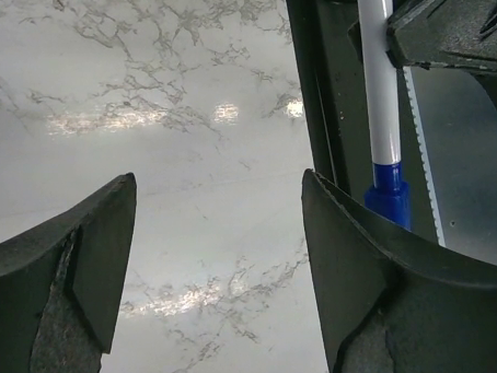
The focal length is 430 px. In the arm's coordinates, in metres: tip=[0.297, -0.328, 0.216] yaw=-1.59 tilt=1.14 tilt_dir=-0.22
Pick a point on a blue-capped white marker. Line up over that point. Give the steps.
Blue-capped white marker: pixel (386, 197)
Spot straight below the gripper: (115, 207)
Error right in the picture ≈ 0.050 m
Error up in the picture ≈ -0.005 m, after correcting for the viewing angle (in raw pixels, the point is above the landing spot)
Picture right, in the arm's axes = (cos(yaw), sin(yaw)) = (cos(-1.59), sin(-1.59)) = (-0.019, -1.000)
Picture up, in the arm's axes = (-sin(yaw), cos(yaw)) = (1.000, -0.019)
Move = error right × picture right + error up × picture up = 0.050 × (-0.019, -1.000) + (-0.005) × (1.000, -0.019) = (-0.006, -0.050) m
New position = tip + move = (0.297, -0.328) + (-0.006, -0.050) = (0.291, -0.378) m
Distance to move = √((-0.006)² + (-0.050)²) = 0.050 m
Lined up before moving (within 0.02 m)? 0.050 ≥ 0.02, so no
